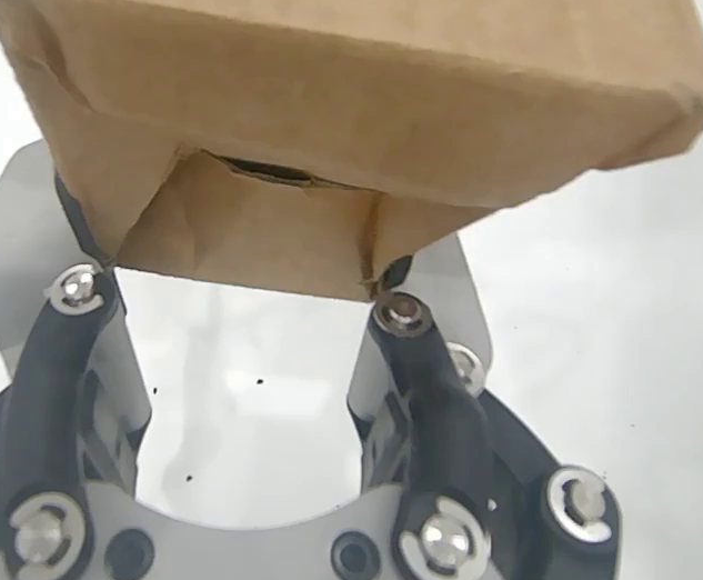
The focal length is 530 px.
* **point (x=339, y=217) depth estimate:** 100 mm
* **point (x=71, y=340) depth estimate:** 78 mm
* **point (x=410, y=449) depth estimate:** 82 mm
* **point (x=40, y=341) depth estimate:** 75 mm
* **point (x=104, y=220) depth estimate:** 91 mm
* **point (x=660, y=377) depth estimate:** 314 mm
